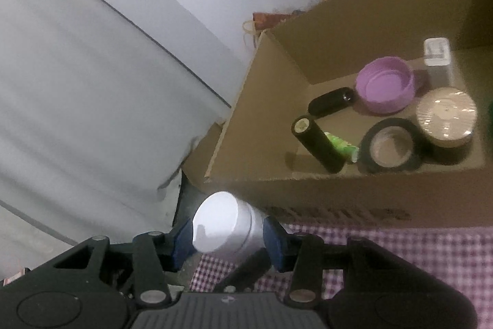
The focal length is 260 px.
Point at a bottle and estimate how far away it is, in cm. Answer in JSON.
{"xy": [220, 225], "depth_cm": 18.5}
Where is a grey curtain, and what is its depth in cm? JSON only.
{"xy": [58, 81], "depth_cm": 85.0}
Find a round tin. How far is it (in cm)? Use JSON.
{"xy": [445, 115], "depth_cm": 15.4}
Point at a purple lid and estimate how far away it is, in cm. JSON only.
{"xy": [385, 86], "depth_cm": 24.5}
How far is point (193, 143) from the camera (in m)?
1.321
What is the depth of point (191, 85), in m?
1.269
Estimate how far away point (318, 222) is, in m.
0.228
